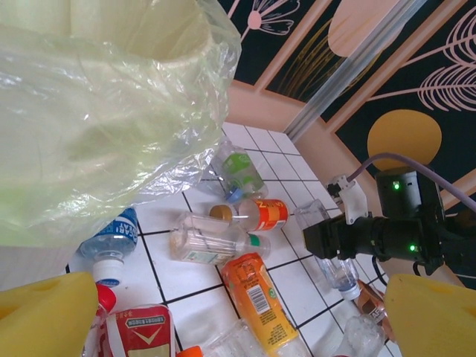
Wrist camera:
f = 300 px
**Question:** If this photo were mirrored left-to-right, would the orange bottle at (x=256, y=297) appear on the left or right of the red-labelled bottle at (x=137, y=331)?
**Answer:** Left.

**Question:** Coming at the red-labelled bottle at (x=137, y=331) from the side opposite the gripper: is that from the right or left in the image?
**Answer:** Left.

